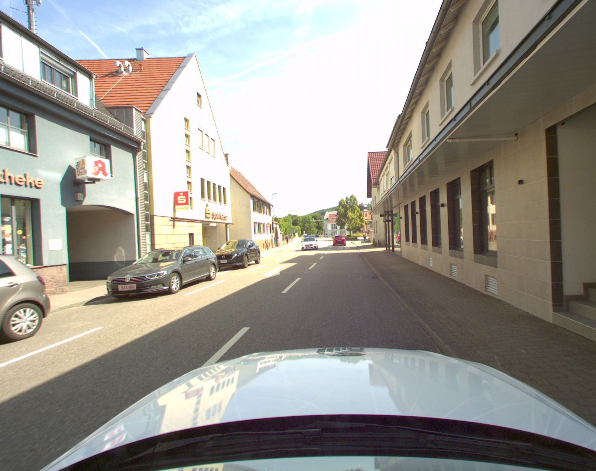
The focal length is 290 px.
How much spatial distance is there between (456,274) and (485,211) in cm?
270

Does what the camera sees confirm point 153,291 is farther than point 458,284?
Yes

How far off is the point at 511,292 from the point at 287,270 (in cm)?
980

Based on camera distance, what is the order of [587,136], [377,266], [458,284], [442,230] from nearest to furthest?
[587,136] < [458,284] < [442,230] < [377,266]

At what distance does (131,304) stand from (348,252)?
64.7 ft

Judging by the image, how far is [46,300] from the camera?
624 centimetres

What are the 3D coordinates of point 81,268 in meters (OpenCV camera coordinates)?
(-9.78, 1.50, 14.99)

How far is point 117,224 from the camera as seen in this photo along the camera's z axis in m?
14.8

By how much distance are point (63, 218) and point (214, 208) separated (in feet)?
41.1

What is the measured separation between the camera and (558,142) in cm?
412

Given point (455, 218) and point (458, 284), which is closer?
point (458, 284)

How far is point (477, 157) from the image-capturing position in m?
6.07

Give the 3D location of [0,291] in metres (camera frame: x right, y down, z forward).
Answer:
(-4.78, 0.91, 5.49)

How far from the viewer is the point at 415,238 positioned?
45.6 feet

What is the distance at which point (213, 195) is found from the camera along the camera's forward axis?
77.8 feet

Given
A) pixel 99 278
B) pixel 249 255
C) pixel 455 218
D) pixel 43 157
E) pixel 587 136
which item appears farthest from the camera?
pixel 249 255

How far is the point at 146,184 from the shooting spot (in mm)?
16134

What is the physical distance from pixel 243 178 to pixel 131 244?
30.4m

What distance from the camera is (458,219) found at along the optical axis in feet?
25.9

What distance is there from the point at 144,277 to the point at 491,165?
9.19m

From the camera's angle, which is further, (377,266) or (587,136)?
(377,266)

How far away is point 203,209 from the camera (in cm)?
2176

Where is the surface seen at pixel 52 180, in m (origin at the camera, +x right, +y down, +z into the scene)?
(-8.00, -1.77, 10.92)
